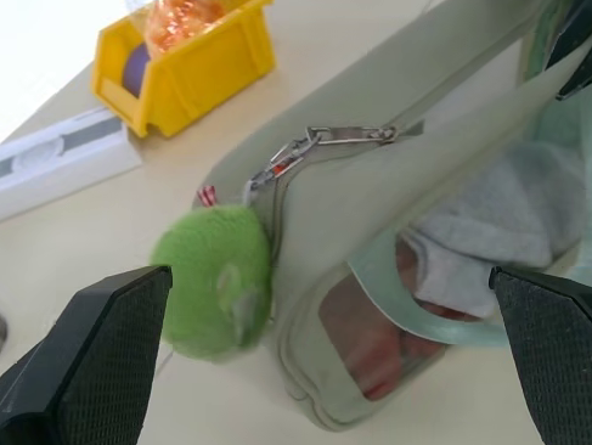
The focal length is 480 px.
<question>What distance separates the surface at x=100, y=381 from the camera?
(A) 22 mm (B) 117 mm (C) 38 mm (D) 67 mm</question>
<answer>D</answer>
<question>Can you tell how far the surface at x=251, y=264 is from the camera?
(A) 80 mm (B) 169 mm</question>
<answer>B</answer>
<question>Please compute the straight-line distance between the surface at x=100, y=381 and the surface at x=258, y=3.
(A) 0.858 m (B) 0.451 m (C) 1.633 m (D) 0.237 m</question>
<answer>B</answer>
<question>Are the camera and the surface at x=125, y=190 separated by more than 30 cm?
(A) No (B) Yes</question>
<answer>B</answer>
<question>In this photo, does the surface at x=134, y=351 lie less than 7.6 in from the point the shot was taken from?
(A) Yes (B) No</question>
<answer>A</answer>
